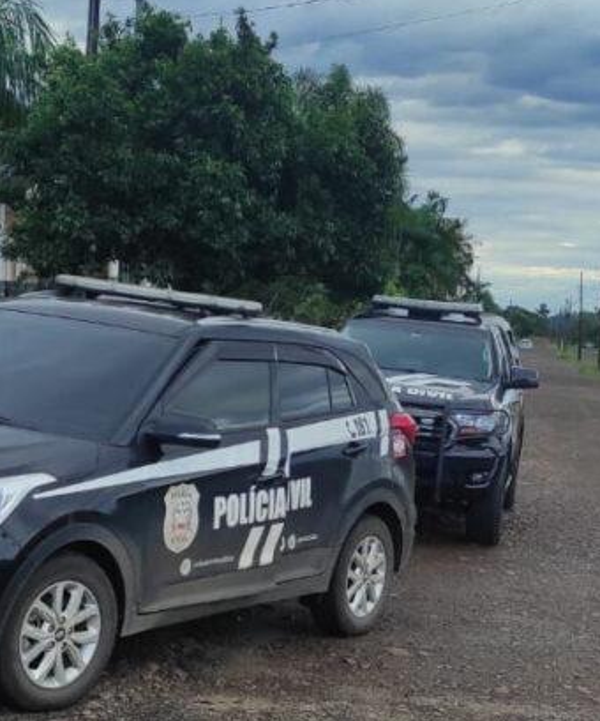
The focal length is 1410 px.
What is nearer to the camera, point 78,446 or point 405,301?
point 78,446

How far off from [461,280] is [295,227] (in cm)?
4828

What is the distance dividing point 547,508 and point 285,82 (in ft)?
23.8

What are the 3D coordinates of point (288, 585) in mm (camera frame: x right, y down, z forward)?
(-59, 1167, 7348)

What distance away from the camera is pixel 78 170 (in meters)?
17.6

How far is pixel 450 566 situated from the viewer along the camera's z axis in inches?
419

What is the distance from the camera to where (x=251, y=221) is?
59.1 ft

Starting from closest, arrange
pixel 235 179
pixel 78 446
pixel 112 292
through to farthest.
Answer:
pixel 78 446 < pixel 112 292 < pixel 235 179

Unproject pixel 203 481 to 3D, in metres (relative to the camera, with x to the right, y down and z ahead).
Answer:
(-0.45, 0.57, 6.63)

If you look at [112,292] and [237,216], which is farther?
[237,216]

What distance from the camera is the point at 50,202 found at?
58.9 ft

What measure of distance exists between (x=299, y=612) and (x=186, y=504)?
2216 millimetres

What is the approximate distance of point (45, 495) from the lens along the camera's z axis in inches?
227

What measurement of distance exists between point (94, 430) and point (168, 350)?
0.70 m

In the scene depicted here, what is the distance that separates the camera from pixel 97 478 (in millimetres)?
6046

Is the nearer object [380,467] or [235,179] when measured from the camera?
[380,467]

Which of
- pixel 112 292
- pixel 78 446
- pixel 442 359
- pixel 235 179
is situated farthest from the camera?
pixel 235 179

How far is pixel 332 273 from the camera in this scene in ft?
65.5

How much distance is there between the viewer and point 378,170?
1974cm

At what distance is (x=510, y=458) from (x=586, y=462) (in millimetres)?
8398

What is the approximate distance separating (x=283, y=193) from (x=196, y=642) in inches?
481

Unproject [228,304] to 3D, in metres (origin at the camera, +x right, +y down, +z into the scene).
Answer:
(-0.38, -0.30, 7.57)

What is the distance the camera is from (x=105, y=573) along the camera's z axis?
241 inches
